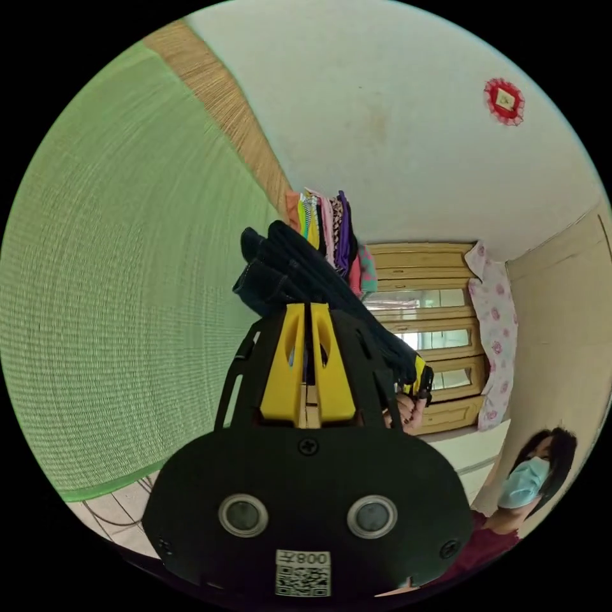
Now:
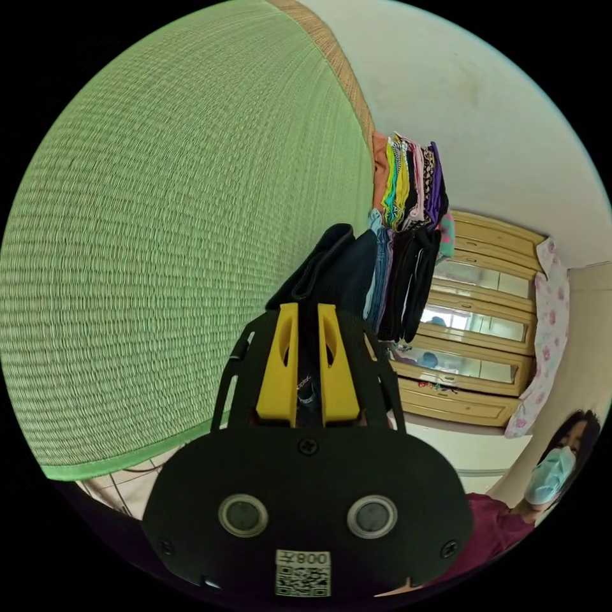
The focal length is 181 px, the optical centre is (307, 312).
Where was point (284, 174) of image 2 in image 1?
[182, 283]
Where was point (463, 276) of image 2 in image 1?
[395, 302]
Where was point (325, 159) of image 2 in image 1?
[222, 250]
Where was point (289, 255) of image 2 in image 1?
[194, 340]
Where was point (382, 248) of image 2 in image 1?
hidden
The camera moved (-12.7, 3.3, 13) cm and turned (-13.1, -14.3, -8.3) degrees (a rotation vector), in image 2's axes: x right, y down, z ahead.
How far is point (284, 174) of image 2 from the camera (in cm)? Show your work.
Match in image 1: (182, 283)
Lens distortion: too large to triangulate
Depth: about 22.1 cm
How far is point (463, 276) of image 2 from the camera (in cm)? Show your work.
Match in image 1: (395, 302)
Lens distortion: too large to triangulate
Depth: about 136.9 cm
